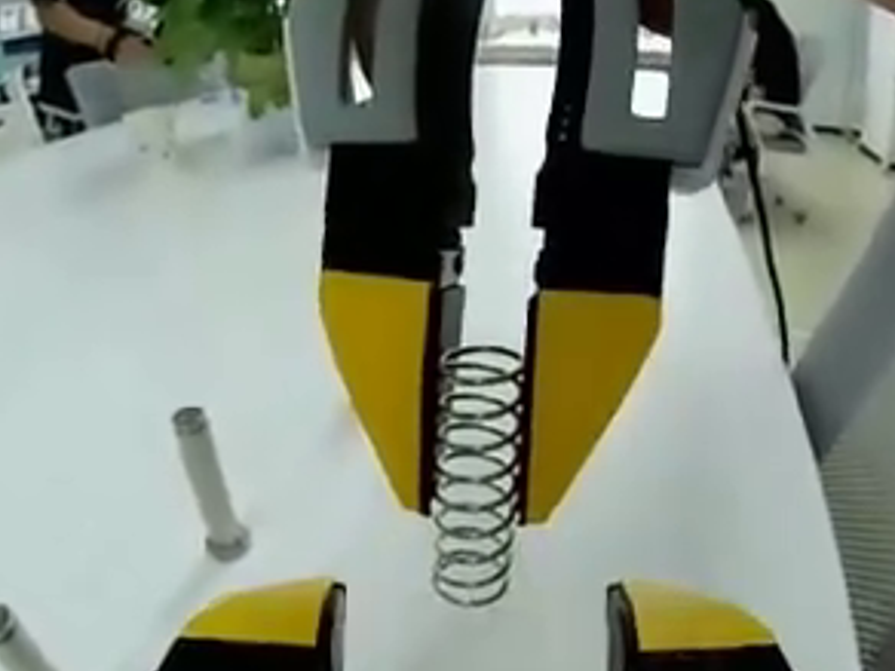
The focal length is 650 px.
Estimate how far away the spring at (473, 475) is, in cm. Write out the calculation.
Physical size ≈ 1.6 cm
Edge pixels: (434, 475), (520, 477)
Apparent size = √((520 - 434)² + (477 - 475)²) = 86 px
Depth = focal length · physical size / apparent size = 650 · 1.6 / 86 = 12.1 cm
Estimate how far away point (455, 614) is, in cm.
18.3
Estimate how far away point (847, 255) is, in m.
2.448
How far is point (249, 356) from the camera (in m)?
0.328
